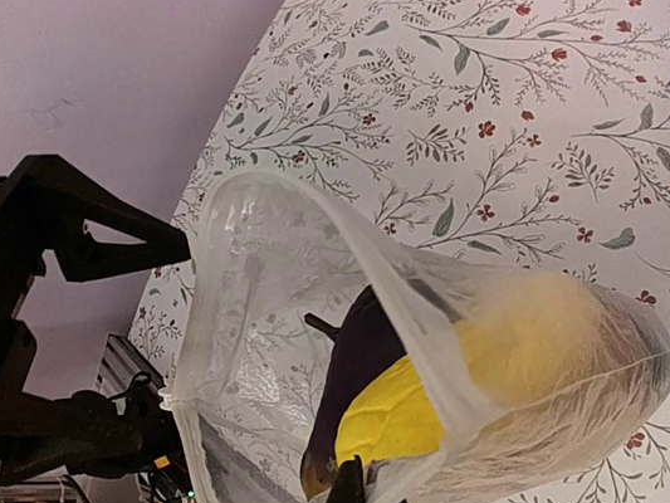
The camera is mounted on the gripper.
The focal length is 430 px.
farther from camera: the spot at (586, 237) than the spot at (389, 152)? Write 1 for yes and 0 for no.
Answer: 0
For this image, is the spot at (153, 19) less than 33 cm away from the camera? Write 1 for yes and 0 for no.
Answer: 0
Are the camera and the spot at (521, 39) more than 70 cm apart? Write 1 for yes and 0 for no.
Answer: 0
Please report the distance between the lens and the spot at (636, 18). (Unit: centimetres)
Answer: About 28.9 cm.
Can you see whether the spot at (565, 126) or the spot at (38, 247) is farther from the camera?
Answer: The spot at (565, 126).
